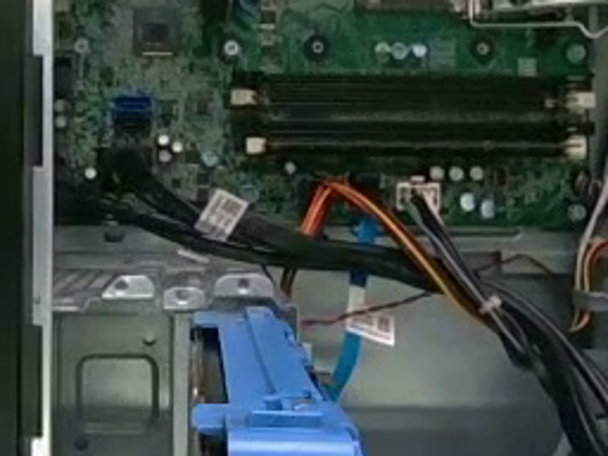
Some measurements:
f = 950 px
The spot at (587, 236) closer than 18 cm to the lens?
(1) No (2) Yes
(1) No
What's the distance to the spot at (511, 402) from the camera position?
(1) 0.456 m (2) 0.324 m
(1) 0.456 m
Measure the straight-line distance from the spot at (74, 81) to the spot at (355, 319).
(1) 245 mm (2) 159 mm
(2) 159 mm
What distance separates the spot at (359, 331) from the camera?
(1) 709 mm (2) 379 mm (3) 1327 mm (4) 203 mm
(2) 379 mm
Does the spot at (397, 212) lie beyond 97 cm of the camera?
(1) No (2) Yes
(1) No
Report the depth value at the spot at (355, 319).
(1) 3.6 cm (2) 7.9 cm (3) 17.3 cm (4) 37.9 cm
(4) 37.9 cm
